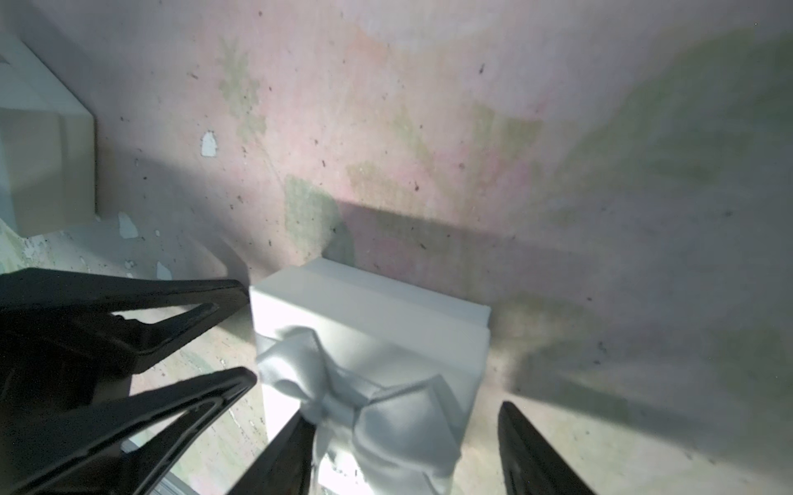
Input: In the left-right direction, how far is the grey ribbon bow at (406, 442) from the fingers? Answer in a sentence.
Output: Measured left/right from the fingertips, the grey ribbon bow at (406, 442) sits 0.1 centimetres to the right.
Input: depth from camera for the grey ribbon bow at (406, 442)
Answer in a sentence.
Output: The depth of the grey ribbon bow at (406, 442) is 7.6 centimetres.
